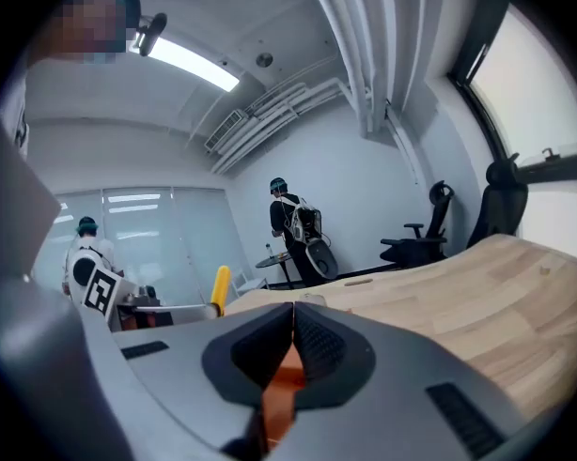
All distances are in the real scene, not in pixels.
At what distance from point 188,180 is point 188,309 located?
2738 millimetres

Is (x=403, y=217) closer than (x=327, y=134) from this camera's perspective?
Yes

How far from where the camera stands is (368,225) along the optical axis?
70.53 inches

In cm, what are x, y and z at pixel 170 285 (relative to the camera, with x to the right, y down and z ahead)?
(-159.9, 74.2, 154.0)

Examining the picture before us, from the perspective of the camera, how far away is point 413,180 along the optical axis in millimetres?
1192

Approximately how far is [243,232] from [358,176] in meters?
2.23

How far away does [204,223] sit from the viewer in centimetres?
221.9

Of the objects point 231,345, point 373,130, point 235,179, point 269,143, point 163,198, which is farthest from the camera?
point 235,179

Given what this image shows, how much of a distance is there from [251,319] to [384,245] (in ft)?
6.97

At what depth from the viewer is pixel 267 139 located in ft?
7.79

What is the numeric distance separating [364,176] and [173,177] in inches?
114.91

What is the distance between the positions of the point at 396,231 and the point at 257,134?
254.8cm

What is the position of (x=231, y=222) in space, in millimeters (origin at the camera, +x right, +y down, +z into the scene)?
(-1116, -167, 2691)

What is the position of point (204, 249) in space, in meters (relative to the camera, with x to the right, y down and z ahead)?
(-1.354, 0.299, 2.098)

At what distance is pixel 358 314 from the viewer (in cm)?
34.4

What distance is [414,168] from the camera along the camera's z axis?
1.08m

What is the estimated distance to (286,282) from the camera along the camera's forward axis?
254.6 cm

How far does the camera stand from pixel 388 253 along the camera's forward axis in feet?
4.12

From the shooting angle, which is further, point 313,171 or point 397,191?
point 313,171

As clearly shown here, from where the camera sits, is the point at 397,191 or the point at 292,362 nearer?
the point at 292,362

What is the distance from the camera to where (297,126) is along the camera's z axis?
6.754 ft

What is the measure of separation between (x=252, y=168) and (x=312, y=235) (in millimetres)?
1894

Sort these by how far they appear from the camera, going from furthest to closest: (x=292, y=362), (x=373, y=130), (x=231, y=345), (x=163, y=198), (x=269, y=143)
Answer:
1. (x=269, y=143)
2. (x=163, y=198)
3. (x=373, y=130)
4. (x=292, y=362)
5. (x=231, y=345)
